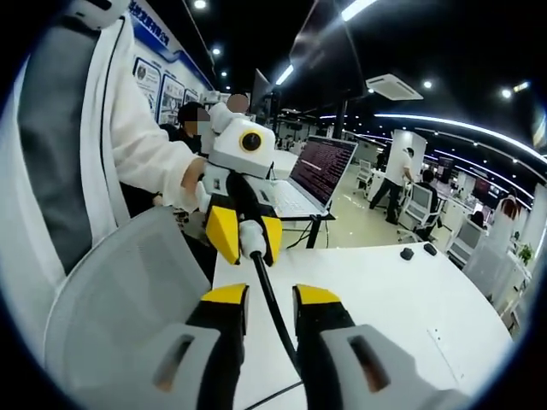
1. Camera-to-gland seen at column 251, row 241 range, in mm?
139
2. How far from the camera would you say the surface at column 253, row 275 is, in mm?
472
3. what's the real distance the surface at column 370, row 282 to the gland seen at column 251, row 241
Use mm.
528
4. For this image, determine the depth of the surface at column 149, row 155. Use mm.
248
